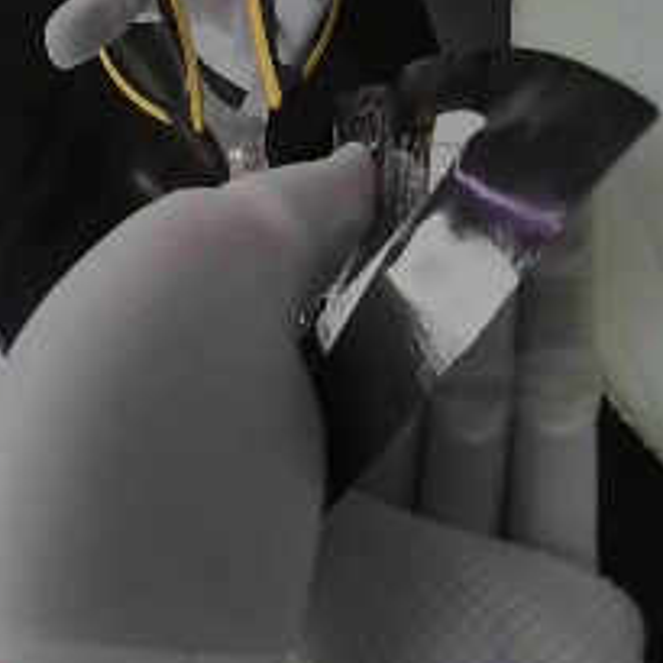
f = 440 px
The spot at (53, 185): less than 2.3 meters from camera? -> yes
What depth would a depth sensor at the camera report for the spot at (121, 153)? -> approx. 1.21 meters
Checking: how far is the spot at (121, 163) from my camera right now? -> approx. 1.22 meters
